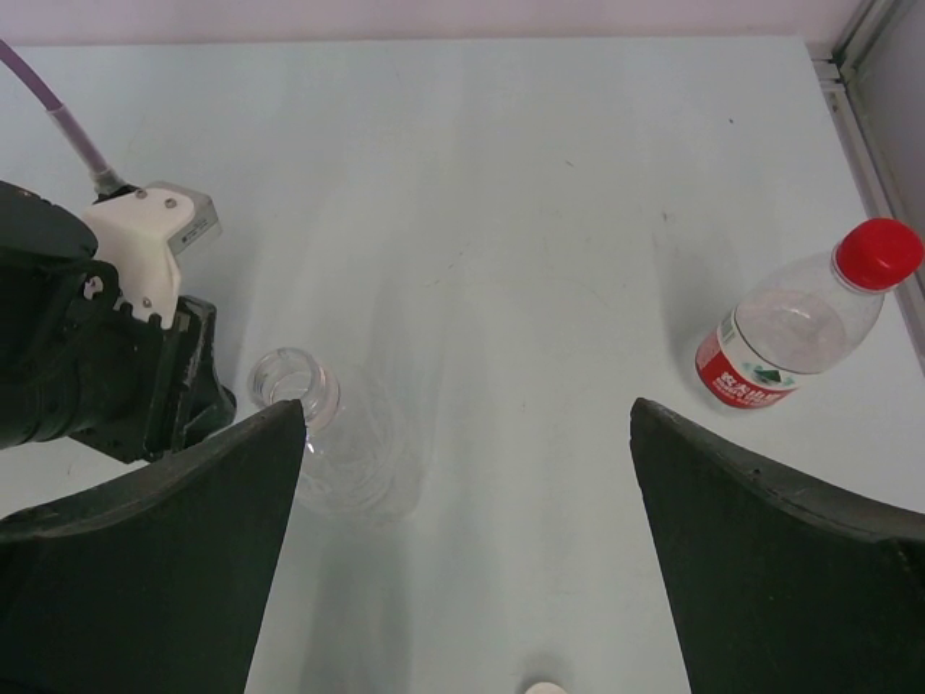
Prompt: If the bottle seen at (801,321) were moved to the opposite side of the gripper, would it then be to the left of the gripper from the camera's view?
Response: Yes.

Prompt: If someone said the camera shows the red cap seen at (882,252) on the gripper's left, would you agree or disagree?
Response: Disagree.

